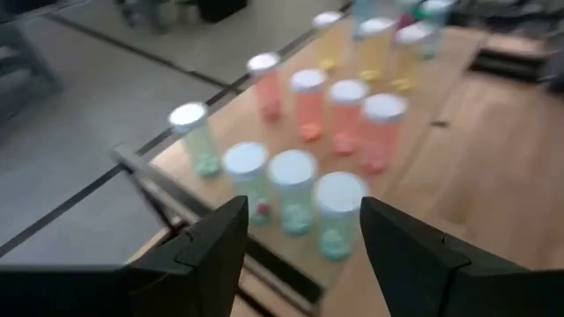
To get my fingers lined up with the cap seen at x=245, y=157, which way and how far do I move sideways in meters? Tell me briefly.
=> 0.034 meters left.
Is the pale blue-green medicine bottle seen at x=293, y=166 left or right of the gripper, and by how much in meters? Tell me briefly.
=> Roughly 0.005 meters left.
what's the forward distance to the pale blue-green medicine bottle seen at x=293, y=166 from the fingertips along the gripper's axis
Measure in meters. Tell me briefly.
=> 0.057 meters or so.
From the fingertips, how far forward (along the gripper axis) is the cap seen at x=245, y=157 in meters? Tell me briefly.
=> About 0.068 meters along the axis.
